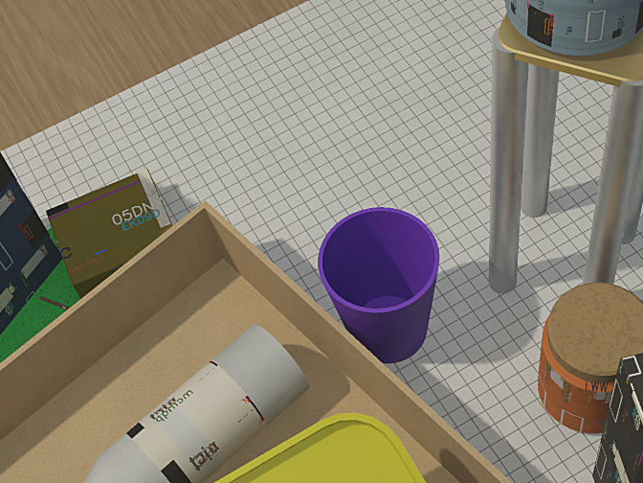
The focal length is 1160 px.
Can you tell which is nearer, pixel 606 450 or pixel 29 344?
pixel 606 450

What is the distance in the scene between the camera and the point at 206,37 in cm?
199.4

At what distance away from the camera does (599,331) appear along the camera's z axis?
2.402 ft

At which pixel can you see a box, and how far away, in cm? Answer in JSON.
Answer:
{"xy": [107, 228], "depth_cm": 89.6}

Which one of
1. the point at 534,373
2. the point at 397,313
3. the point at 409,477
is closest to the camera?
the point at 409,477

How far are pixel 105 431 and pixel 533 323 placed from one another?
0.320 metres

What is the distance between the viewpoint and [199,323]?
0.875 meters

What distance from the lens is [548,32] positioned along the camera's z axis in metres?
0.608

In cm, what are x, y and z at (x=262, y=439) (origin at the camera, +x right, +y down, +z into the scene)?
(-4.2, 14.0, 82.0)

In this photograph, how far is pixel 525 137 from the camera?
0.816 metres

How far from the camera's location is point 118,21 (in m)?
2.037

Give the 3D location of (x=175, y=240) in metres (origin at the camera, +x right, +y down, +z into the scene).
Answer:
(-0.106, -0.001, 0.842)

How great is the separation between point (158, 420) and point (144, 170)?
0.759 ft

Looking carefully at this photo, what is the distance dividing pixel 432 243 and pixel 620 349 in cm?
14.0

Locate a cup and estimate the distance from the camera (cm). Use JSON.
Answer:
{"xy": [382, 277], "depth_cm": 84.9}

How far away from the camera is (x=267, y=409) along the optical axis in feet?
2.584

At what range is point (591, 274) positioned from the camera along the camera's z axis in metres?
0.786

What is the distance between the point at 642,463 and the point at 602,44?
0.228 meters

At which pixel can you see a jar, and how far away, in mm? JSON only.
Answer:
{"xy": [589, 351], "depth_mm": 726}

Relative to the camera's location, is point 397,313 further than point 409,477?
Yes
